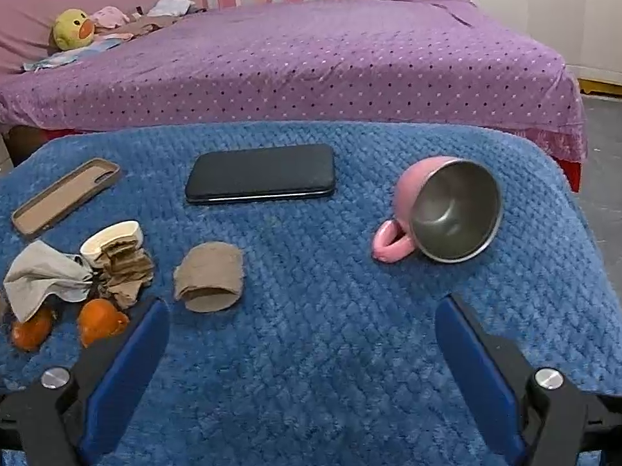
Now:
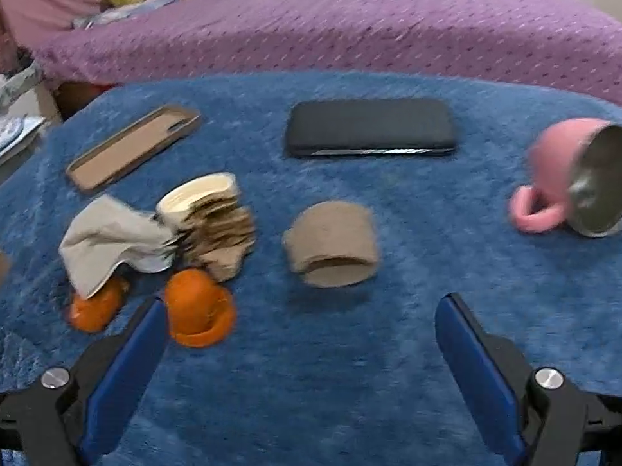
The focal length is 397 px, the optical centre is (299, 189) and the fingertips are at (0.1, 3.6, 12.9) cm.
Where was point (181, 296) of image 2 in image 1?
[91, 321]
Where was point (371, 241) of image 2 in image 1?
[239, 274]
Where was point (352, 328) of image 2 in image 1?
[219, 344]
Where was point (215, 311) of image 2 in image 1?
[116, 332]
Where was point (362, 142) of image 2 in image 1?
[251, 188]
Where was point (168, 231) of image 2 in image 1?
[87, 269]
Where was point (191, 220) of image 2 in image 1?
[101, 260]
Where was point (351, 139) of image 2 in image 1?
[242, 186]
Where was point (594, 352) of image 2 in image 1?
[436, 365]
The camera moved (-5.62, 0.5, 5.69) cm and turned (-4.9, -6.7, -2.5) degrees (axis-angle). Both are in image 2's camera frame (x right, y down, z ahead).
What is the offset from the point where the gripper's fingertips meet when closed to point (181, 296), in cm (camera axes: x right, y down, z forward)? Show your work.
In image 1: (91, 321)
Lens distortion: too large to triangulate
Estimated depth: about 20.4 cm
Right of the camera: about -6.4 cm
Down from the camera: about 5.8 cm
Offset = (right, down, depth) - fingertips = (-6.4, 5.8, 20.4) - (0.1, 3.6, 12.9) = (-6.5, 2.2, 7.5) cm
Would closing now pinch that exact spot? no
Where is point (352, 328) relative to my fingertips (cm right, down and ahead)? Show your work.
In image 1: (219, 344)
Lens distortion: too large to triangulate
Estimated depth: about 20.4 cm
Right of the camera: about 2.8 cm
Down from the camera: about 7.5 cm
Offset = (right, down, depth) - fingertips = (2.8, 7.5, 20.4) - (0.1, 3.6, 12.9) = (2.7, 3.9, 7.5) cm
Would closing now pinch that exact spot? no
